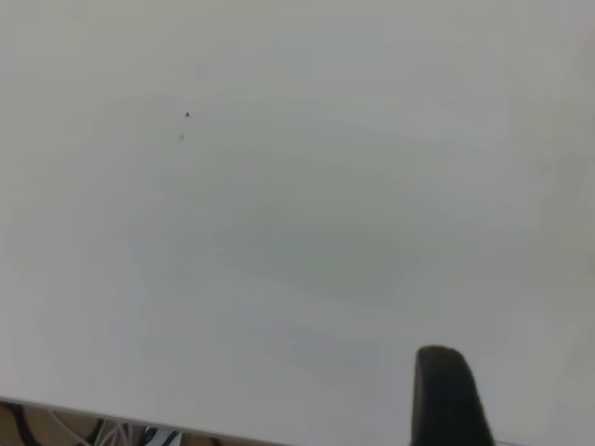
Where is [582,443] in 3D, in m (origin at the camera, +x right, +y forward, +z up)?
(0.187, 0.466, -0.145)

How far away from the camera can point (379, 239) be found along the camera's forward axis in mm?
530

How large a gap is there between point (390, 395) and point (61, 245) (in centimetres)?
46.3

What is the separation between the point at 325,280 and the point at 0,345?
228 millimetres

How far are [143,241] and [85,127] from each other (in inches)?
4.45

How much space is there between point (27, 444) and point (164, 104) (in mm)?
1225

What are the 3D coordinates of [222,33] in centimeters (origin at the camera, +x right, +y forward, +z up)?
(-6.3, 61.5, 16.2)

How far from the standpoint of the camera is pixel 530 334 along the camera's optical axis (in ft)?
1.633

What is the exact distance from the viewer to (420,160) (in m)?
0.560

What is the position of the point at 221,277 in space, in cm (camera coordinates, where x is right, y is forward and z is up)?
(-5.5, 51.7, -4.0)

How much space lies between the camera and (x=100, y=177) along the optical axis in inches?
21.78

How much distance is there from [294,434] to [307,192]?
7.14 inches

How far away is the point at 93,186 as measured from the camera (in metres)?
0.550

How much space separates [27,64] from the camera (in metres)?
0.599

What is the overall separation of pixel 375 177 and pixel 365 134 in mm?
40

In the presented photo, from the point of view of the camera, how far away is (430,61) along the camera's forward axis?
23.70 inches

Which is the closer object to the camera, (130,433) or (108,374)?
(108,374)

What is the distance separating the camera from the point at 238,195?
0.547 meters

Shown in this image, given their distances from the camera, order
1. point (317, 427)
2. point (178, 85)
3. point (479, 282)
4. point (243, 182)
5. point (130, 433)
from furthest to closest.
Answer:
point (130, 433) → point (178, 85) → point (243, 182) → point (479, 282) → point (317, 427)

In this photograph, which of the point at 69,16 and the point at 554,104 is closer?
the point at 554,104

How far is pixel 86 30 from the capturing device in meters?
0.615

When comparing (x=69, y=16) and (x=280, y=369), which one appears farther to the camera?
(x=69, y=16)

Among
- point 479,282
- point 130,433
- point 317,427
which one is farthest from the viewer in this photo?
point 130,433
